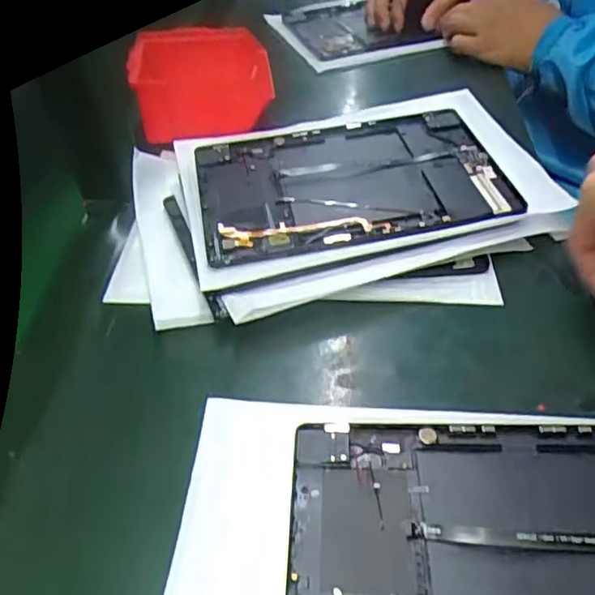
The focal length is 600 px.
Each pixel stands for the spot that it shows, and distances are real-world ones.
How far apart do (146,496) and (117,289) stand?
6.63 inches

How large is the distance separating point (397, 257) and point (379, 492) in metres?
0.17

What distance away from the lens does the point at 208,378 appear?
0.38 metres

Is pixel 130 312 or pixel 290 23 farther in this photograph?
pixel 290 23

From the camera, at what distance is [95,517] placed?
32.0 centimetres

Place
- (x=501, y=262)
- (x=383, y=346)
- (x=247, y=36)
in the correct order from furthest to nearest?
(x=247, y=36) → (x=501, y=262) → (x=383, y=346)

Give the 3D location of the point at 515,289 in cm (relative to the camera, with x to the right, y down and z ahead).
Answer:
(15.5, -0.5, 42.6)

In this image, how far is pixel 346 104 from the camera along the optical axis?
65.5 cm

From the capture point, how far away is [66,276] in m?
0.46

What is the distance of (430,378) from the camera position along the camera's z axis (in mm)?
374

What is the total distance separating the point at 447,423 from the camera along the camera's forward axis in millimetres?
342

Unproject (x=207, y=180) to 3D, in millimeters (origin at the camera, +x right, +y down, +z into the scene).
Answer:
(-74, -95, 488)

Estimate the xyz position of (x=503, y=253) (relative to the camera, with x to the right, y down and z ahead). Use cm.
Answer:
(15.3, -3.3, 44.5)

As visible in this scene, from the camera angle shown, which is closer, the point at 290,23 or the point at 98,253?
the point at 98,253

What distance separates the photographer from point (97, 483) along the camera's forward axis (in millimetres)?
332

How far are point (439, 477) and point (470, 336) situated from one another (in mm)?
116

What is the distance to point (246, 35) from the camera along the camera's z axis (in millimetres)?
585

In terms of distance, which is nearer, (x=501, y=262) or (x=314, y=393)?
(x=314, y=393)

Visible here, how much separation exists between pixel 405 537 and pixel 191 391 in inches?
6.05

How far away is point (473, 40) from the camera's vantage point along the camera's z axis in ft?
2.26

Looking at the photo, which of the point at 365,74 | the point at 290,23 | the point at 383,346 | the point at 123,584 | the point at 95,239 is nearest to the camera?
the point at 123,584

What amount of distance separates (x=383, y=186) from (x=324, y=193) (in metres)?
0.05

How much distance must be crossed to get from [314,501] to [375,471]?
0.121ft
